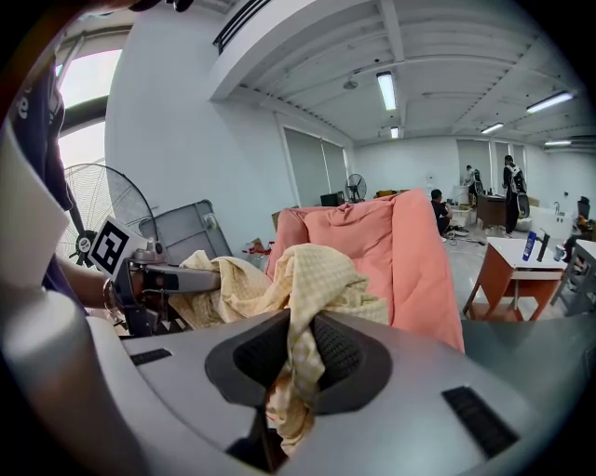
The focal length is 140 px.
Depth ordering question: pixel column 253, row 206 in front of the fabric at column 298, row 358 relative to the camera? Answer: no
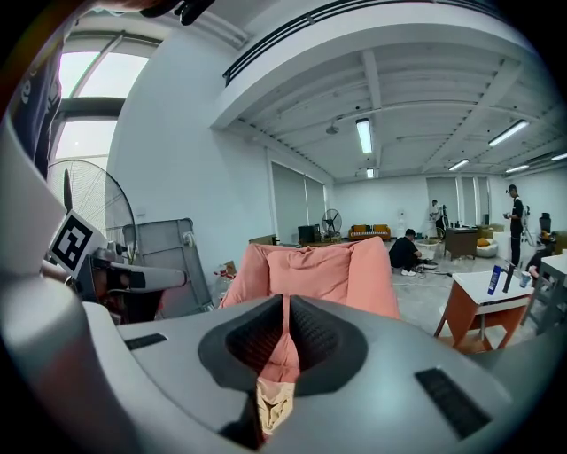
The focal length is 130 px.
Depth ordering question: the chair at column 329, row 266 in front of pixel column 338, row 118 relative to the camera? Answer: yes
